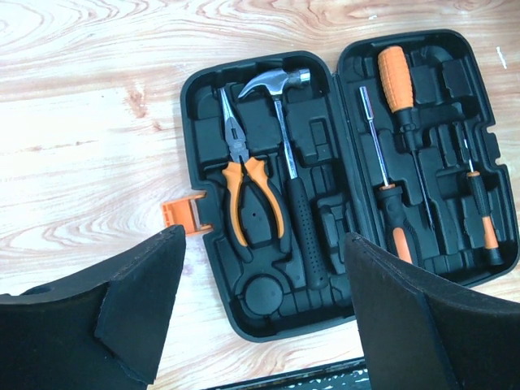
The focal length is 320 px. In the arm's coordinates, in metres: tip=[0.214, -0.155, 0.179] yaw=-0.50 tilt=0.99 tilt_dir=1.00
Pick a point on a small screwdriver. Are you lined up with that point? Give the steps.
Small screwdriver: at (474, 176)
Spot straight below the gripper: (247, 235)
Error right in the picture ≈ 0.223 m
Error up in the picture ≈ 0.063 m
Picture right, in the arm's axes = (cos(yaw), sin(yaw)) = (cos(-0.50), sin(-0.50)) = (0.878, -0.479)
Picture up, in the arm's axes = (-sin(yaw), cos(yaw)) = (0.479, 0.878)
Move = error right · picture right + error up · picture up = 0.223 · (0.878, -0.479) + 0.063 · (0.479, 0.878) = (0.226, -0.052) m
Goal = tip + move = (0.214, -0.155) + (0.226, -0.052) = (0.440, -0.207) m
Distance to move = √(0.226² + (-0.052)²) = 0.232 m
Lined up (within 0.02 m)? 0.232 ≥ 0.02, so no
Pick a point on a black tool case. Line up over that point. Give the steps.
Black tool case: at (270, 304)
Spot straight below the gripper: (247, 235)
Error right in the picture ≈ 0.022 m
Error up in the picture ≈ -0.063 m
Picture right, in the arm's axes = (cos(yaw), sin(yaw)) = (cos(-0.50), sin(-0.50)) = (0.878, -0.479)
Picture up, in the arm's axes = (-sin(yaw), cos(yaw)) = (0.479, 0.878)
Move = error right · picture right + error up · picture up = 0.022 · (0.878, -0.479) + (-0.063) · (0.479, 0.878) = (-0.011, -0.066) m
Goal = tip + move = (0.214, -0.155) + (-0.011, -0.066) = (0.203, -0.221) m
Distance to move = √((-0.011)² + (-0.066)²) = 0.067 m
Lined up before the move (within 0.02 m)? 0.067 ≥ 0.02, so no
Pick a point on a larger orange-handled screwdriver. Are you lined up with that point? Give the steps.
Larger orange-handled screwdriver: at (394, 72)
Spot straight below the gripper: (247, 235)
Error right in the picture ≈ 0.137 m
Error up in the picture ≈ 0.162 m
Picture right, in the arm's axes = (cos(yaw), sin(yaw)) = (cos(-0.50), sin(-0.50)) = (0.878, -0.479)
Picture up, in the arm's axes = (-sin(yaw), cos(yaw)) = (0.479, 0.878)
Move = error right · picture right + error up · picture up = 0.137 · (0.878, -0.479) + 0.162 · (0.479, 0.878) = (0.198, 0.077) m
Goal = tip + move = (0.214, -0.155) + (0.198, 0.077) = (0.412, -0.078) m
Distance to move = √(0.198² + 0.077²) = 0.212 m
Lined up (within 0.02 m)? 0.212 ≥ 0.02, so no
